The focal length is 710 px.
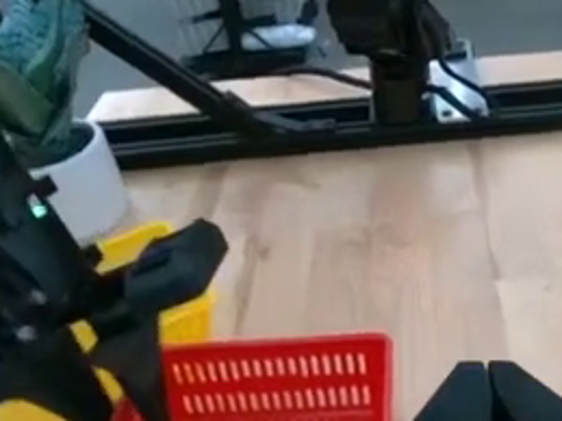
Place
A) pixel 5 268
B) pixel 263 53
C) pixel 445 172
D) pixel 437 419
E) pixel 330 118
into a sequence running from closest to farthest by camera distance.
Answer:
pixel 437 419 → pixel 5 268 → pixel 445 172 → pixel 330 118 → pixel 263 53

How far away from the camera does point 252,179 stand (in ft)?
2.234

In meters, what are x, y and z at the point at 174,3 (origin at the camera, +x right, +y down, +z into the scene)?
(-0.364, -0.742, 2.733)

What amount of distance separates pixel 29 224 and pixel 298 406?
0.627ft

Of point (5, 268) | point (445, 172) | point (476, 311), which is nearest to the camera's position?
point (5, 268)

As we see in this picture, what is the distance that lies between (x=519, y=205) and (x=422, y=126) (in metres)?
0.142

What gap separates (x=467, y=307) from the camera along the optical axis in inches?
19.08

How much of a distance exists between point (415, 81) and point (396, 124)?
0.046 meters

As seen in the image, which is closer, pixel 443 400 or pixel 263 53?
pixel 443 400

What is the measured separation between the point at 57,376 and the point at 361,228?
0.294 meters

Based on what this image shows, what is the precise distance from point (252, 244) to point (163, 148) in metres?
0.177

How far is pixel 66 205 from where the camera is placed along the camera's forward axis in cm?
62.8

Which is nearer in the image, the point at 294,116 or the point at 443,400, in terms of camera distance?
the point at 443,400

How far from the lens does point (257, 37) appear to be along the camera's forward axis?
9.170 ft

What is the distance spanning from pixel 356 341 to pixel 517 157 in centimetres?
31.3

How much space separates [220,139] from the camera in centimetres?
71.8

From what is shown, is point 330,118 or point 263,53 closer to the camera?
point 330,118

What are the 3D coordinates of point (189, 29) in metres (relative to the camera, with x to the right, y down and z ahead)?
(-0.315, -0.660, 2.764)

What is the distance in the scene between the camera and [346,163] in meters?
0.674

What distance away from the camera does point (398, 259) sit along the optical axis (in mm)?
543

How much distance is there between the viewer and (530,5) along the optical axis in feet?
10.070

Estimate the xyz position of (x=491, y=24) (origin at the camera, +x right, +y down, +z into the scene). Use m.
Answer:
(0.895, -0.789, 2.956)

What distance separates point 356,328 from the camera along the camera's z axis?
48.9 cm
